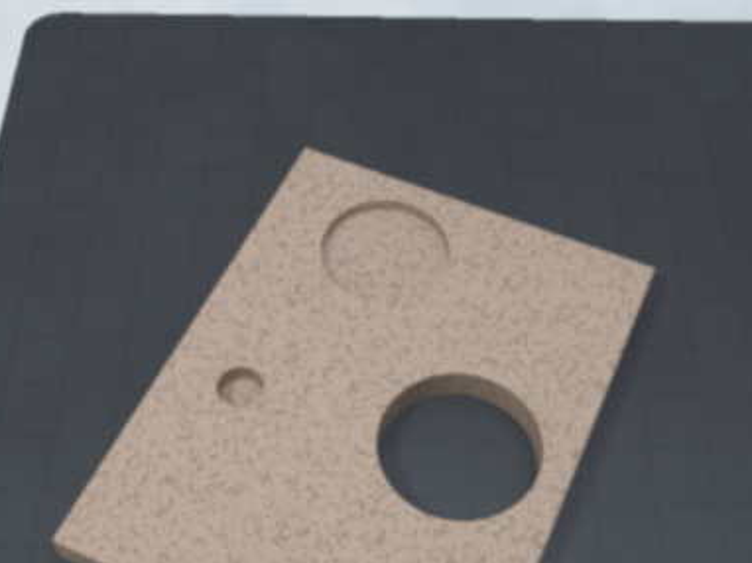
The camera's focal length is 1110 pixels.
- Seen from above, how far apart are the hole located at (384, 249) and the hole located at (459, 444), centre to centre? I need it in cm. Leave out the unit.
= 6.9
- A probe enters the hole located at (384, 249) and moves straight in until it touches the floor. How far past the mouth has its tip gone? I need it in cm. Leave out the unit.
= 0.5
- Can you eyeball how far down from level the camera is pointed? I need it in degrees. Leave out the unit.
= 54
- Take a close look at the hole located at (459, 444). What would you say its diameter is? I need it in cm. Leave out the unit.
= 4.5
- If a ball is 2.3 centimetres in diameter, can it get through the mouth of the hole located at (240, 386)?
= No.
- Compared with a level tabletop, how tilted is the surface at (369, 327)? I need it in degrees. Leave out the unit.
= 0
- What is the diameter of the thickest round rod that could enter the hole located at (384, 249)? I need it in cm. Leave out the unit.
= 3.9
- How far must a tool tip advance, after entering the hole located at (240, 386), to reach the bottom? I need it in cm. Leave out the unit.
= 0.7
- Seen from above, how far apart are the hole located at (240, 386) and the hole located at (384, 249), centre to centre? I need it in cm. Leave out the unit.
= 6.3
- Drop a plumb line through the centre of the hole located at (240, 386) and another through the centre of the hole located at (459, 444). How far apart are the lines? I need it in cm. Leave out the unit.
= 6.3
